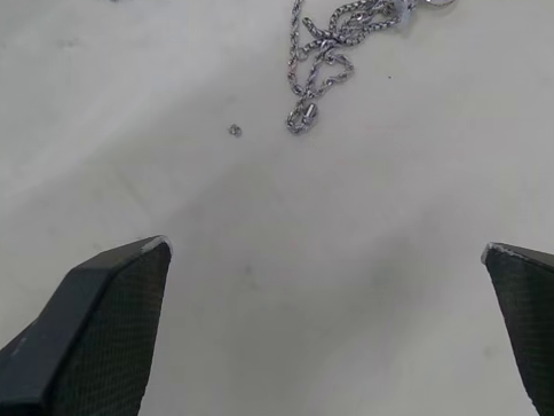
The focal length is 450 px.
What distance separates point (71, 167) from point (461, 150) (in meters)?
0.13

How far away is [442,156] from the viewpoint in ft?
0.50

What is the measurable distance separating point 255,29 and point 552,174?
4.53 inches

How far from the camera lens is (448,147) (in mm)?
154

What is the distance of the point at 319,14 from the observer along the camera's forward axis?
159mm

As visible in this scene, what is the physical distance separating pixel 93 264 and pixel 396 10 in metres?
0.14

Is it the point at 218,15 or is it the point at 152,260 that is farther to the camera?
the point at 218,15

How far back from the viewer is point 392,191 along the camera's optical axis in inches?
6.01

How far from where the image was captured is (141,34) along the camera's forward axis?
0.16m

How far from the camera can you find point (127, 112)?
0.16 metres

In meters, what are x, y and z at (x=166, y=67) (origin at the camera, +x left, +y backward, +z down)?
(0.038, -0.157, -0.048)

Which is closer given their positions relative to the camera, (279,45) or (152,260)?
(152,260)

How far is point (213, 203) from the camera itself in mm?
153

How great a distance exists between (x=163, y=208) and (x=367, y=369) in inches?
3.41

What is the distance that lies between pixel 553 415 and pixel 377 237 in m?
0.08

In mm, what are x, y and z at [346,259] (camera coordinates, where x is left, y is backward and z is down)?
(-23, -150, 18)

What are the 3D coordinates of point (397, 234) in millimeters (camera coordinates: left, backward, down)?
(-41, -151, 9)

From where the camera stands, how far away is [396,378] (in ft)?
0.47

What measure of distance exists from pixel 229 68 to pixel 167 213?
5.4cm

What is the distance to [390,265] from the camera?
5.88 inches

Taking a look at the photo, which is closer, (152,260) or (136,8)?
(152,260)
